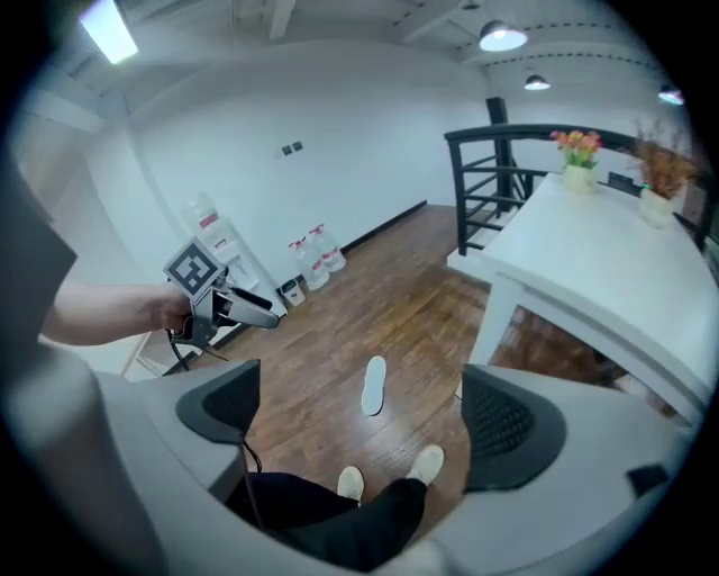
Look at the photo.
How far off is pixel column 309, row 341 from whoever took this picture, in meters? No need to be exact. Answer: 1.32
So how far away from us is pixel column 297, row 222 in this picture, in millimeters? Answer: 1869
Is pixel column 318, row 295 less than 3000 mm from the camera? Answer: yes
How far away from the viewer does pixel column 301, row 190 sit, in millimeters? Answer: 1751
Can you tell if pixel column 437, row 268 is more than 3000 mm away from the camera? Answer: no
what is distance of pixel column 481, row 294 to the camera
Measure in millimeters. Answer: 1090
